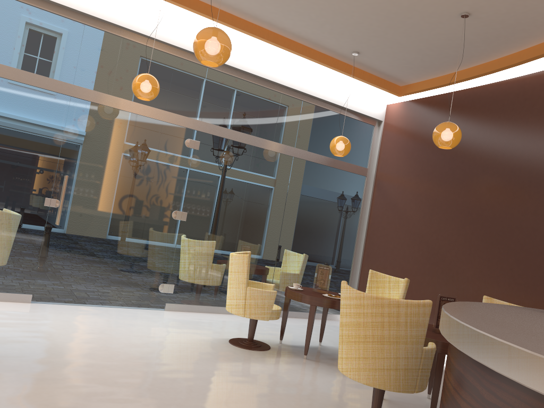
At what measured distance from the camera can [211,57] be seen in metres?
3.55

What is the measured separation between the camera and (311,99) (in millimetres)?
7477

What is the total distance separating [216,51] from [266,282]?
14.3ft

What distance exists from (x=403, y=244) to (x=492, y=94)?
2508 mm

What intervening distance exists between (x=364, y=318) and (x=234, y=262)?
6.87 feet

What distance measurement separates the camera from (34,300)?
5.55 meters

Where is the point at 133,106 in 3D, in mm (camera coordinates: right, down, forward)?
(-1782, -1250, 6042)

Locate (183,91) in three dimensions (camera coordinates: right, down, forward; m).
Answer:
(-1.21, -1.53, 6.39)

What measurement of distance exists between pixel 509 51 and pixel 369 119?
8.60ft

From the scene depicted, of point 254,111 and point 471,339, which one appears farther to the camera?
point 254,111

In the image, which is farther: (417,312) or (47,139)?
(47,139)

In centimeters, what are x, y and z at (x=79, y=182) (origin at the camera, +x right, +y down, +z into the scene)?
(-235, -26, 576)

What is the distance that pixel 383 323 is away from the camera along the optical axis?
328 centimetres

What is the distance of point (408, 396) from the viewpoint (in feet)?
14.4

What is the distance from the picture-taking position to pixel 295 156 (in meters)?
7.36

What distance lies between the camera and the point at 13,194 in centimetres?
539

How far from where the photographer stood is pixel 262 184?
7091 millimetres

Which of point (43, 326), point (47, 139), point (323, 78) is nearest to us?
point (43, 326)

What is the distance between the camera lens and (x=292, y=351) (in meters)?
5.34

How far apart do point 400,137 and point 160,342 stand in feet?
16.7

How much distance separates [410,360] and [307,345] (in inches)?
77.6

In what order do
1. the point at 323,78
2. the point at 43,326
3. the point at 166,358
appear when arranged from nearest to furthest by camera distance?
the point at 166,358 < the point at 43,326 < the point at 323,78

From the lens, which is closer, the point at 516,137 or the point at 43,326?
the point at 43,326
